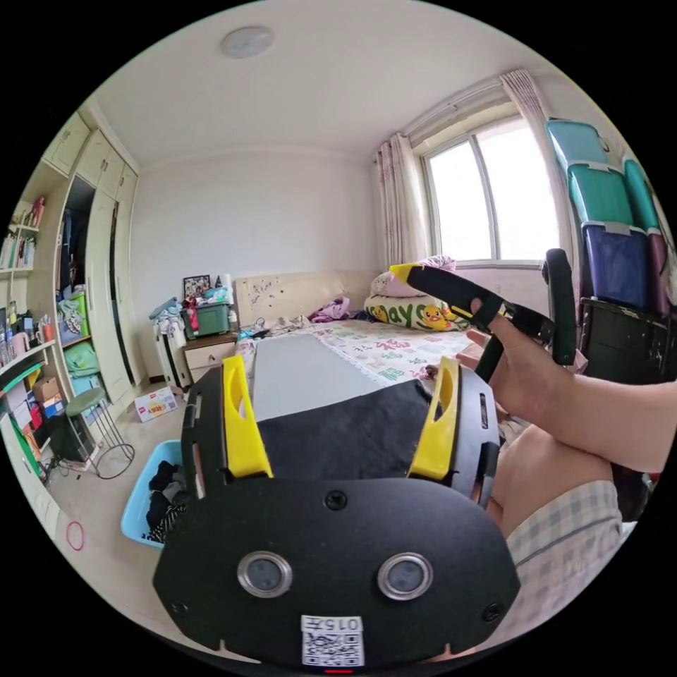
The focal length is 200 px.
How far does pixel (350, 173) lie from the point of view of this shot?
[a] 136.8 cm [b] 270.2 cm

b

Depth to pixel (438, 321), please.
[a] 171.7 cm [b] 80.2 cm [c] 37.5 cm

a

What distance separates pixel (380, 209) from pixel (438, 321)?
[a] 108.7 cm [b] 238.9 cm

b

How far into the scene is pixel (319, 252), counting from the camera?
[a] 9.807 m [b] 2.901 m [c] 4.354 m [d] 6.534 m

b

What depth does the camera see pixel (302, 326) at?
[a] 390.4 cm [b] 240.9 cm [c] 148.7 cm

b

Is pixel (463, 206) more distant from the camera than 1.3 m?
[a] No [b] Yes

b

